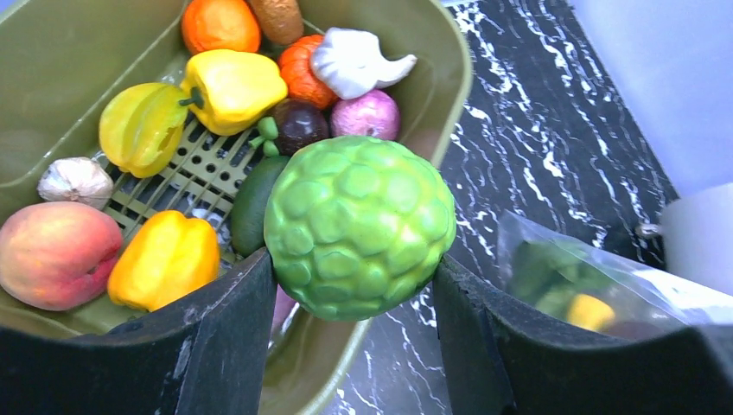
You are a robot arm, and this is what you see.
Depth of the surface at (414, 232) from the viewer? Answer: Looks like 118 mm.
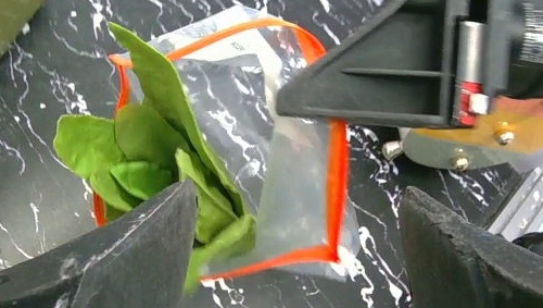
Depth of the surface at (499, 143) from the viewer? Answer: Looks like 563 mm.
